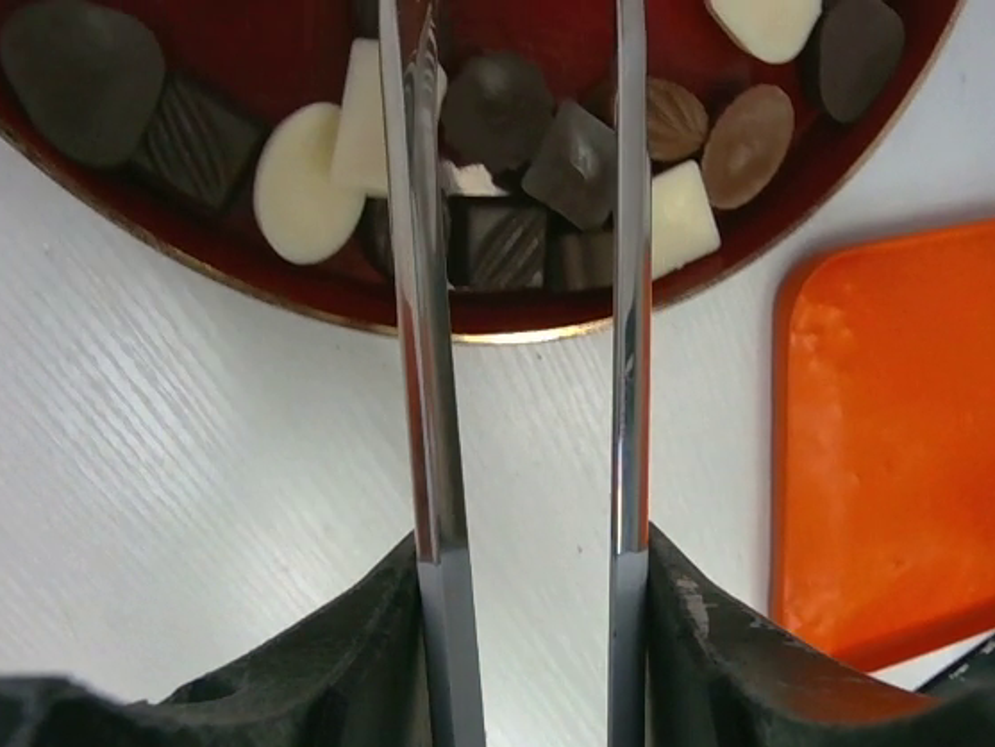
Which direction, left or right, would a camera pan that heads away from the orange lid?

Left.

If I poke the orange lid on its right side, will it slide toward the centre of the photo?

Yes.

